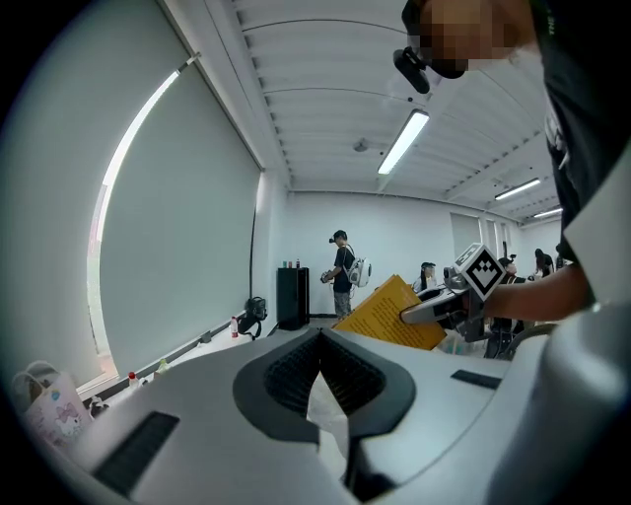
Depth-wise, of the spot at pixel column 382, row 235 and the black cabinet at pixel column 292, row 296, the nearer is the black cabinet at pixel column 292, row 296.
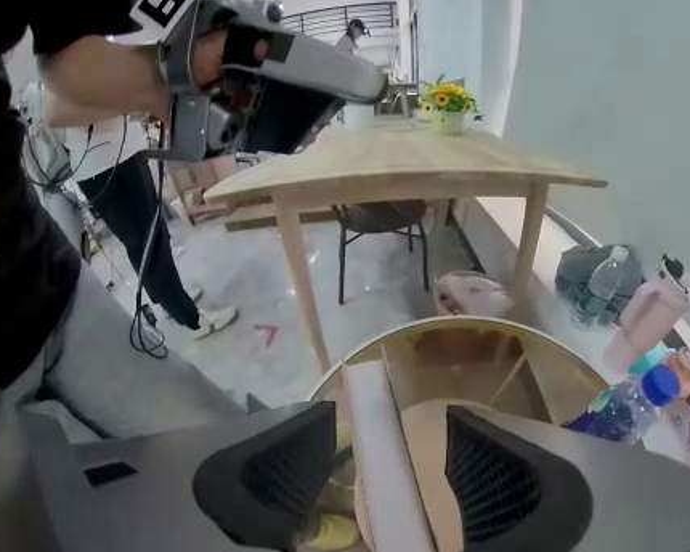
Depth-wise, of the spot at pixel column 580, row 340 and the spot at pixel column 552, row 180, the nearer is the spot at pixel column 552, row 180.
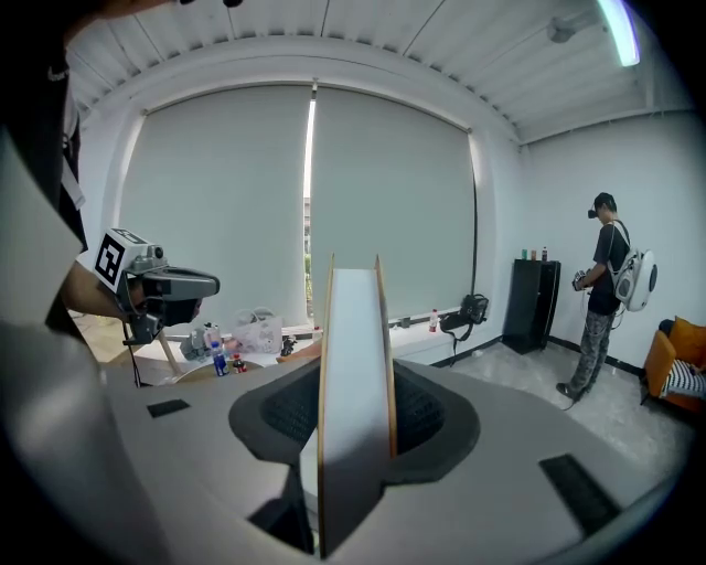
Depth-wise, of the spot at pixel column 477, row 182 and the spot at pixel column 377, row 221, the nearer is the spot at pixel column 377, row 221.
